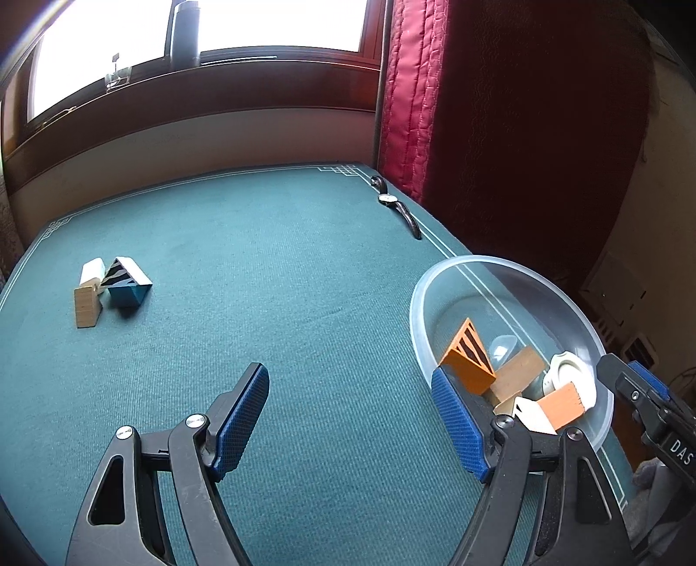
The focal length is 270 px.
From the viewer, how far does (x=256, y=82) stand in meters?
0.381

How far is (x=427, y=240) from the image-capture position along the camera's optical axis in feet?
1.091

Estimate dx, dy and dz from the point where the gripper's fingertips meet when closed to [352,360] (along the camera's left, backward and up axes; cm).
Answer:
(-0.4, -6.2, -1.4)

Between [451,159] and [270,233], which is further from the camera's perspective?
[451,159]

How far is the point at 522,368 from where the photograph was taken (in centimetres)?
17.1

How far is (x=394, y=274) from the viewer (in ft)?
0.889

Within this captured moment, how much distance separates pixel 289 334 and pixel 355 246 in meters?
0.140

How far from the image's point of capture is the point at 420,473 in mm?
134

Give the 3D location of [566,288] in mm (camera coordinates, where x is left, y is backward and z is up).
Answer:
(-1025, -943, 31)

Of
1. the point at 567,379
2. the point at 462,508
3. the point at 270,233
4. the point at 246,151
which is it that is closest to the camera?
the point at 462,508

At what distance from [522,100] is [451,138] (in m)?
0.191

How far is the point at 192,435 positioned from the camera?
62 millimetres

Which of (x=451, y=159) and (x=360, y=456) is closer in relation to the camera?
(x=360, y=456)

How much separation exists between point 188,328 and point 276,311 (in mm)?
78

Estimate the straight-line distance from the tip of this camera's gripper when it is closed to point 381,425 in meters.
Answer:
0.061

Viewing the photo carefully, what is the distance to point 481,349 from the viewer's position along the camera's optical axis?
173mm

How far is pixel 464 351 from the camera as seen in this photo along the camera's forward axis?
0.170 meters

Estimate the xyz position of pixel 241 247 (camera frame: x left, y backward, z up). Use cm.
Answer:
(11.8, -27.6, 5.2)

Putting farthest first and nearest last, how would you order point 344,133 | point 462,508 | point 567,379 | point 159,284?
point 344,133, point 159,284, point 567,379, point 462,508

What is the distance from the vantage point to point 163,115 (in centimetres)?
34.5

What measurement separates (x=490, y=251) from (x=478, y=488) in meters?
0.522

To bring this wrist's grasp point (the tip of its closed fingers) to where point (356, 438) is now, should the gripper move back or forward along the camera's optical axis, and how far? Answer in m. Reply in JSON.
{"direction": "forward", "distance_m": 0.019}

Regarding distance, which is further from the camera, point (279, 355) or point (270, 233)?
point (270, 233)

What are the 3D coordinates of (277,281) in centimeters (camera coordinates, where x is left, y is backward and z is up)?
(6.6, -24.4, 1.3)

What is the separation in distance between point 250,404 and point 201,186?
1.443 ft

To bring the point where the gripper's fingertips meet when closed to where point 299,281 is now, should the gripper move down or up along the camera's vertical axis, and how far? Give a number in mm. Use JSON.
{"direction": "up", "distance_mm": 47}

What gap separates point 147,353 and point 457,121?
482 millimetres
